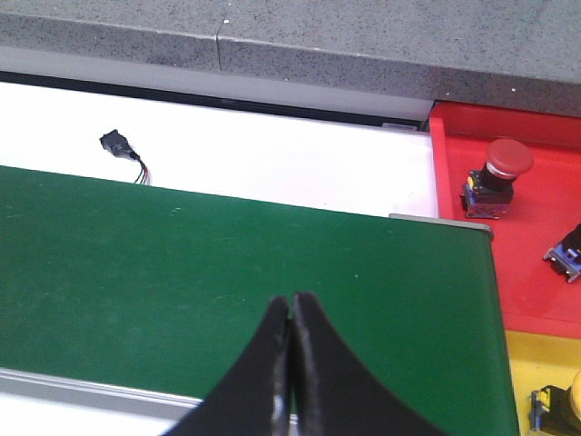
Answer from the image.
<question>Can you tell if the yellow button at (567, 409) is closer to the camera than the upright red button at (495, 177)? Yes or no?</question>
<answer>yes</answer>
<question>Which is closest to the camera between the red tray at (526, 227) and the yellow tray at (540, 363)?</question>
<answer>The yellow tray is nearer.</answer>
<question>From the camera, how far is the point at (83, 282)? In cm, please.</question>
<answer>29.6 cm or so.</answer>
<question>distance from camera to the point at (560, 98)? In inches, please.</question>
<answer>16.3 in, roughly.</answer>
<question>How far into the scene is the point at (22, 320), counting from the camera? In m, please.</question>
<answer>About 0.280 m.</answer>
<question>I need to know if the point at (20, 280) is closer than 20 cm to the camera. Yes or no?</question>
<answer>no</answer>
